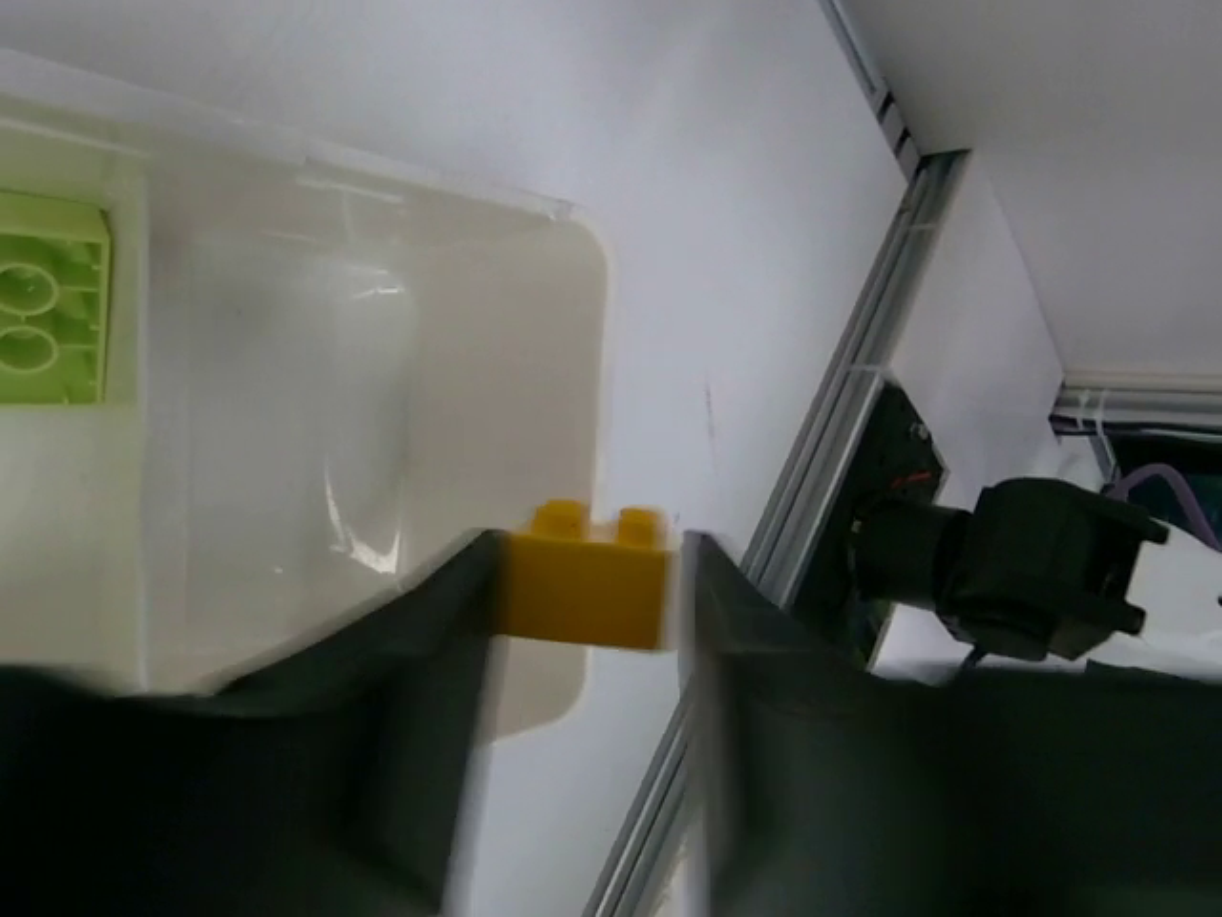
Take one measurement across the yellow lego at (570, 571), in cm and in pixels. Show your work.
Actual size ~ 2.8 cm
Edge pixels: (506, 565), (665, 581)
Apparent size = sqrt((665 - 506)**2 + (581 - 565)**2) = 160 px
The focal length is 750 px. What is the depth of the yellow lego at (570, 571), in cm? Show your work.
Distance = focal length * actual size / apparent size = 750 * 2.8 / 160 = 13.1 cm
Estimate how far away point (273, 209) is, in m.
0.187
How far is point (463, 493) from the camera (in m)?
0.254
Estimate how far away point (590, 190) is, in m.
0.311
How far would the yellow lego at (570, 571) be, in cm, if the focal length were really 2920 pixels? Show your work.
Distance = focal length * actual size / apparent size = 2920 * 2.8 / 160 = 51.1 cm
